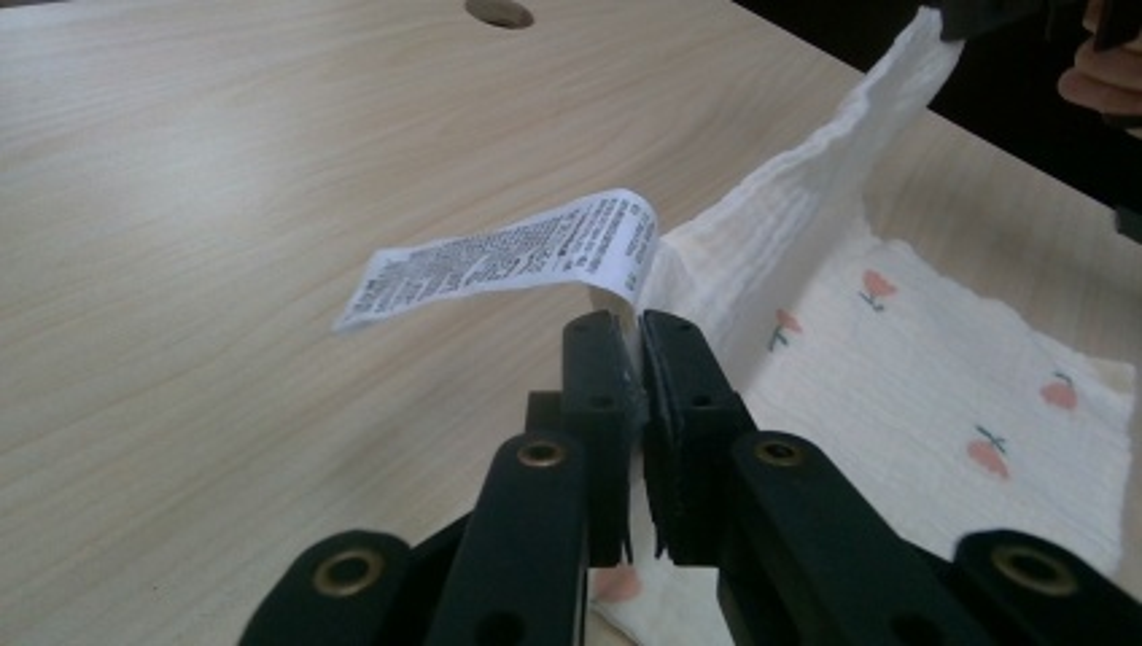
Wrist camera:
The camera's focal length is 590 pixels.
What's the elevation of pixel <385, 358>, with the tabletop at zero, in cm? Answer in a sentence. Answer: Its height is 0.0 cm.
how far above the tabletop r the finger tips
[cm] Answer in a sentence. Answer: The tips are 8.9 cm up.
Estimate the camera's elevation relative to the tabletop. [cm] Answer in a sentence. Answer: It's 17.5 cm up.
